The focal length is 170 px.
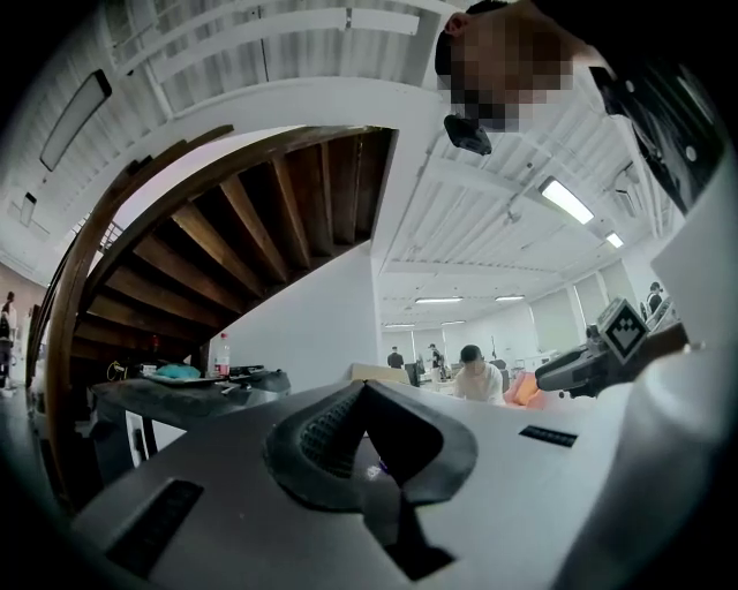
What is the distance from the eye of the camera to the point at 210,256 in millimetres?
816

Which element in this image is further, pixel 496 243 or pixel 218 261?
pixel 496 243

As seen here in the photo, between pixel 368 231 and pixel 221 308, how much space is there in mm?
1705

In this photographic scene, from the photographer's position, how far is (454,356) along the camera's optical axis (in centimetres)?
514.6

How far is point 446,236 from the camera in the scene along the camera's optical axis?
2104 mm

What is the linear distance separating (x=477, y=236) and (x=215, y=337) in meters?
3.394

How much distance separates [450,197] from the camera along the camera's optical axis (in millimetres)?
1503

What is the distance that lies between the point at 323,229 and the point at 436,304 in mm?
3533

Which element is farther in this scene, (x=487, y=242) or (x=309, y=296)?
(x=487, y=242)

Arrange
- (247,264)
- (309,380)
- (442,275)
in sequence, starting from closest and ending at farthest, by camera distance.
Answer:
(247,264) < (309,380) < (442,275)

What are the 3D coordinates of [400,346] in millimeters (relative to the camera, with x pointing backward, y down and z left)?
(-5303, 1594, -1144)

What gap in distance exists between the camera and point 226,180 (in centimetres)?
56.6

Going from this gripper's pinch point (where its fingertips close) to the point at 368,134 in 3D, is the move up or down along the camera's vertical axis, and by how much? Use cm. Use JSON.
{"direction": "up", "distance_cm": 108.0}

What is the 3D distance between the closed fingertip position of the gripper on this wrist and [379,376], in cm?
157.0

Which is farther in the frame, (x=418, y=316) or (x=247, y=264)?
(x=418, y=316)

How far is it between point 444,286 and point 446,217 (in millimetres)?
2077

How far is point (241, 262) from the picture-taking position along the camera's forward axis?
1140mm

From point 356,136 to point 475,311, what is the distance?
538.9 centimetres

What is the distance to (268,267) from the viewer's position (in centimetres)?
133.2

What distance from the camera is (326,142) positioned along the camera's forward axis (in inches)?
30.74

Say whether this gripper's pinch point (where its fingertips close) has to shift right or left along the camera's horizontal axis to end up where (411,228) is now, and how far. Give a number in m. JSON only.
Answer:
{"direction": "right", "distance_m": 0.547}

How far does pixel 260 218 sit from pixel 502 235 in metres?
2.820

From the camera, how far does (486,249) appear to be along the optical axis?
2.346 meters

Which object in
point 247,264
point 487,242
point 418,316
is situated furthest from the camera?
point 418,316

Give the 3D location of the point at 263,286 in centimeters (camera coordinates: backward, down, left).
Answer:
(-154.7, -9.2, 97.2)

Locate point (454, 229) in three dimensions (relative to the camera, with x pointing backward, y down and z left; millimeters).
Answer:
(-1957, -825, -1129)

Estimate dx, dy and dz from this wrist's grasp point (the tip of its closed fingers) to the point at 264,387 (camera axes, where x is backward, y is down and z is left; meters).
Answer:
(-0.823, 0.525, 0.632)
